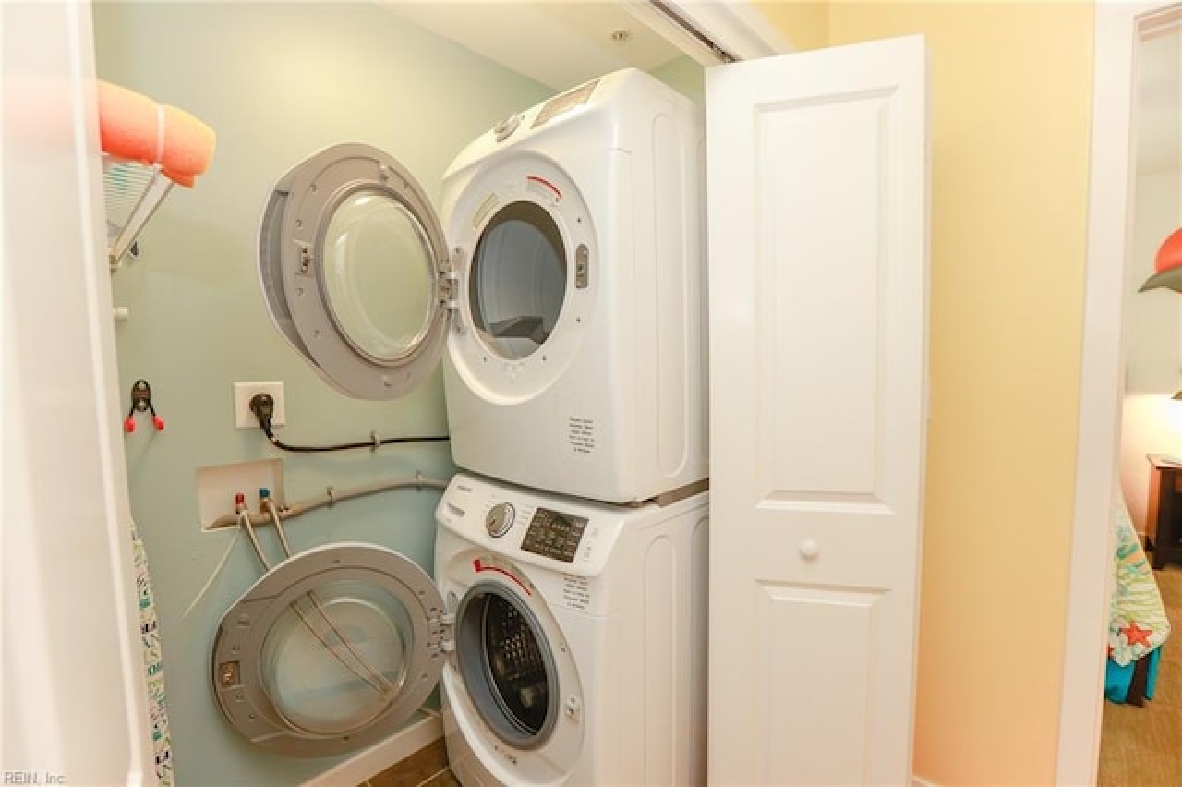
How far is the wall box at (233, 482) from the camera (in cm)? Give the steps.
Endpoints: (197, 498), (284, 487)
Actual size ~ 23.6 cm
Size in the image = sqrt((284 - 197)**2 + (498 - 487)**2) = 88 px
Focal length ~ 510 px
Depth = focal length * actual size / size in the image = 510 * 23.6 / 88 = 136.8 cm
